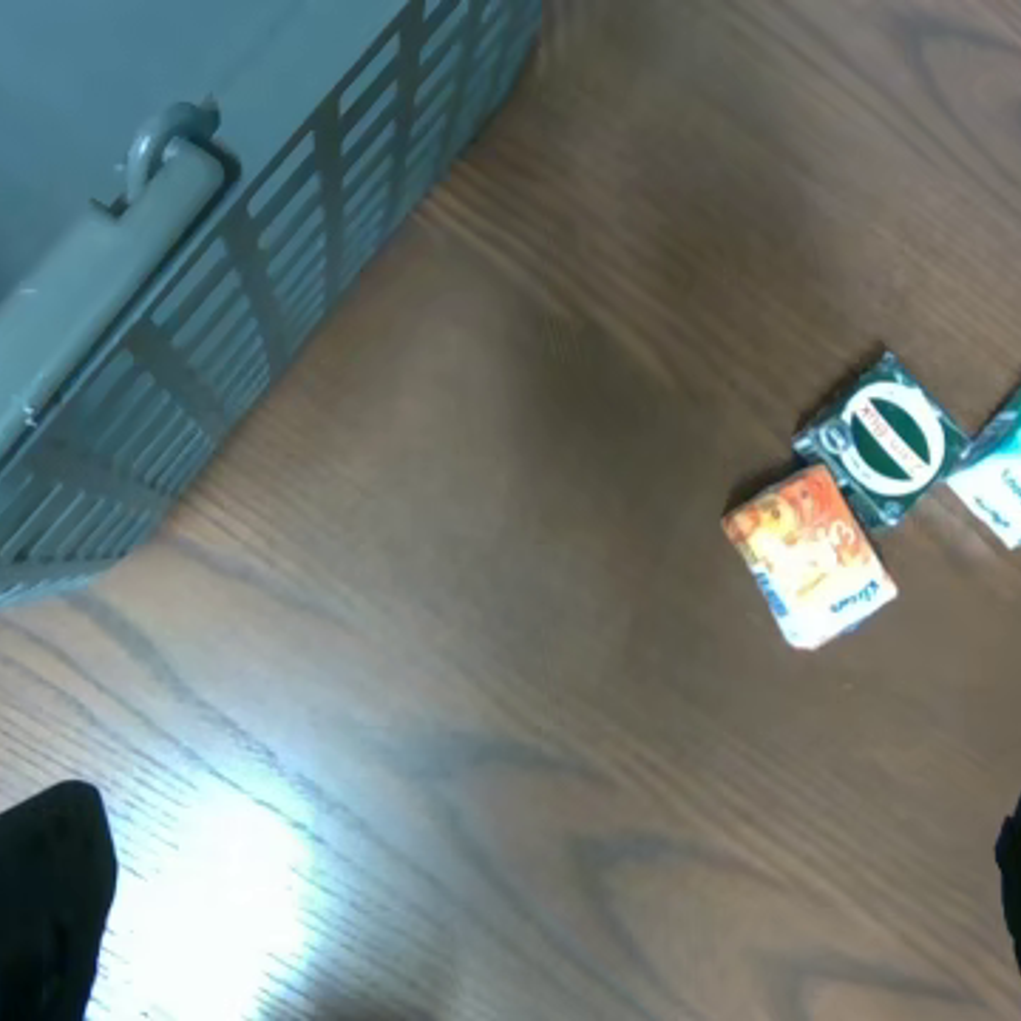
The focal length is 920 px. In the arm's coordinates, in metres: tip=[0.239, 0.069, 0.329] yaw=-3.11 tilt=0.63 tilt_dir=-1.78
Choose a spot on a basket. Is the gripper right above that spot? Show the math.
Basket: pixel (41, 423)
Spot straight below the gripper: (420, 690)
Error right in the picture ~ -0.085 m
Error up in the picture ~ 0.063 m
Picture right, in the arm's axes = (cos(yaw), sin(yaw)) = (cos(-3.11), sin(-3.11)) = (-1.000, -0.032)
Picture up, in the arm's axes = (-sin(yaw), cos(yaw)) = (0.032, -1.000)
Move = error right * picture right + error up * picture up = -0.085 * (-1.000, -0.032) + 0.063 * (0.032, -1.000) = (0.087, -0.060) m
Target = tip + move = (0.239, 0.069) + (0.087, -0.060) = (0.326, 0.009) m
Length of the move = sqrt(0.087**2 + (-0.060)**2) = 0.106 m
Lined up (within 0.02 m)? 0.106 >= 0.02, so no
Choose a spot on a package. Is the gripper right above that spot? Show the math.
Package: pixel (798, 537)
Spot straight below the gripper: (420, 690)
Error right in the picture ~ 0.171 m
Error up in the picture ~ 0.072 m
Picture right, in the arm's axes = (cos(yaw), sin(yaw)) = (cos(-3.11), sin(-3.11)) = (-1.000, -0.032)
Picture up, in the arm's axes = (-sin(yaw), cos(yaw)) = (0.032, -1.000)
Move = error right * picture right + error up * picture up = 0.171 * (-1.000, -0.032) + 0.072 * (0.032, -1.000) = (-0.169, -0.077) m
Target = tip + move = (0.239, 0.069) + (-0.169, -0.077) = (0.070, -0.008) m
Length of the move = sqrt((-0.169)**2 + (-0.077)**2) = 0.186 m
Lined up (within 0.02 m)? 0.186 >= 0.02, so no
